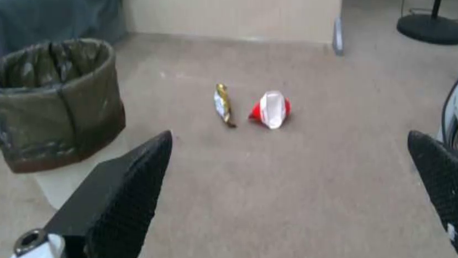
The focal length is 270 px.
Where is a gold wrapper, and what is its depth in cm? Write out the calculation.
Position in the image: (222, 104)
Edge pixels: (218, 83), (227, 125)
Span in pixels = √((227 - 218)² + (125 - 83)²) = 43 px
True span ≈ 15.8 cm
Distance = focal length × true span / span in pixels = 270 × 15.8 / 43 = 99.2 cm
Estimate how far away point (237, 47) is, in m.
1.471
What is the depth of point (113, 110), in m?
0.640
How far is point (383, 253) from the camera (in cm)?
58.9
